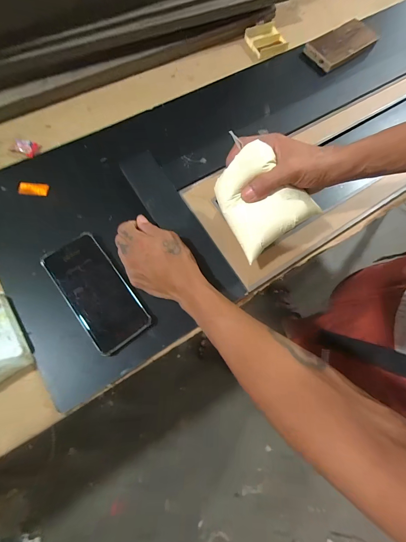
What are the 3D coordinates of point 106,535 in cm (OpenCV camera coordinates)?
(-35.3, 96.4, 94.2)

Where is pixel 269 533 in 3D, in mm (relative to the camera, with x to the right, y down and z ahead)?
(251, 992, 975)

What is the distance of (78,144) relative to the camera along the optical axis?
439 millimetres

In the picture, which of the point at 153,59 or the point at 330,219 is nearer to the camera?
the point at 330,219

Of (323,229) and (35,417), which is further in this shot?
(323,229)

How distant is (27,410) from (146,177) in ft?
1.167

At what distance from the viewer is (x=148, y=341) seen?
352mm

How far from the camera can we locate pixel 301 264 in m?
0.402

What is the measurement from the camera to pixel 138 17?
1.446 ft

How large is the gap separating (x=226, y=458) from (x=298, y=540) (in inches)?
15.33

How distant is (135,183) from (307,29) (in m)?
0.567

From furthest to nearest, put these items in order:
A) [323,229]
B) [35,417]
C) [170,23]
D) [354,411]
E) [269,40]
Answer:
[269,40]
[170,23]
[323,229]
[35,417]
[354,411]

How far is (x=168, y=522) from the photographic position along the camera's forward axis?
3.257 ft

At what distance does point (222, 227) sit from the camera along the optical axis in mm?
401

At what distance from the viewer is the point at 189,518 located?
1013 mm

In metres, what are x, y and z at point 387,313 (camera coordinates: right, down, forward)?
(0.322, 0.073, 0.449)

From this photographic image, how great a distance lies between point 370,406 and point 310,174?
0.783 feet

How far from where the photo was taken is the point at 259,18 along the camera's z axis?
1.741ft

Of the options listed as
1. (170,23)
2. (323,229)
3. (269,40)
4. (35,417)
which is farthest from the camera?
(269,40)

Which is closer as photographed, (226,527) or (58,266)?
(58,266)

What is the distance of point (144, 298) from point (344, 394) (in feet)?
0.838

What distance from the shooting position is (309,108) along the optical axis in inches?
19.10

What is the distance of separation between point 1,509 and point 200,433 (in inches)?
30.23
